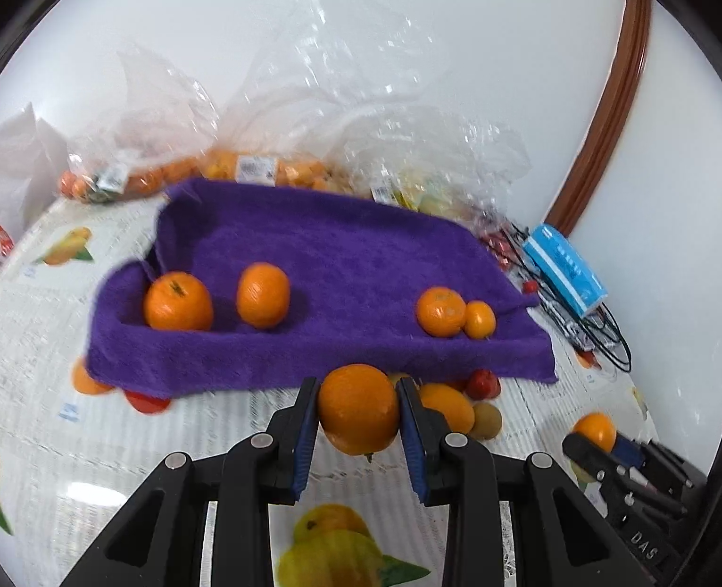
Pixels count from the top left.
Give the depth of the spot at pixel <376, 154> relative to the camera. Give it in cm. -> 31.8 centimetres
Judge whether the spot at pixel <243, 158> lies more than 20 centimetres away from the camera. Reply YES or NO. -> YES
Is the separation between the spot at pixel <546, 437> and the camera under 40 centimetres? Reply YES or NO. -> YES
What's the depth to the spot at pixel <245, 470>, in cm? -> 5.9 centimetres
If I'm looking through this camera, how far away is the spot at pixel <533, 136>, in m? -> 0.463 metres
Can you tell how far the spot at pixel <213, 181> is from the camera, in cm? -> 25.8 centimetres
